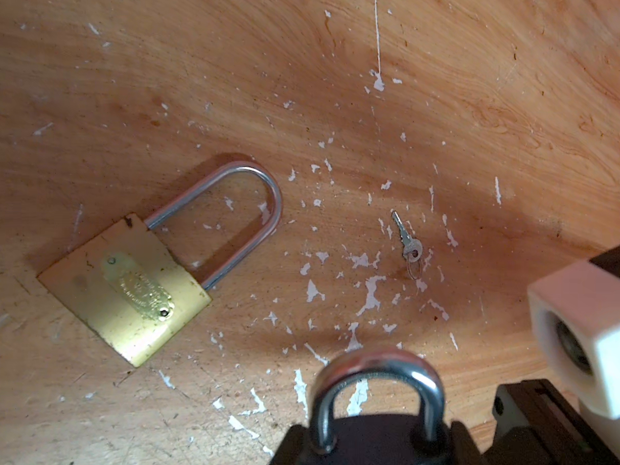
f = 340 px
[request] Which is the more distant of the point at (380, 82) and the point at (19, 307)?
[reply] The point at (380, 82).
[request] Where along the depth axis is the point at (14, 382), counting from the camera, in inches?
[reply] Approximately 6.9 inches.
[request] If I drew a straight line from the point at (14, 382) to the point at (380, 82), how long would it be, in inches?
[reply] Approximately 10.8 inches.
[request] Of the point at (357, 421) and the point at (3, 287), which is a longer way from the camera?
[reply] The point at (3, 287).
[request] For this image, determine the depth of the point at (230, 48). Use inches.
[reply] Approximately 8.9 inches.
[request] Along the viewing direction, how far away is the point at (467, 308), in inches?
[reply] Approximately 12.2 inches.
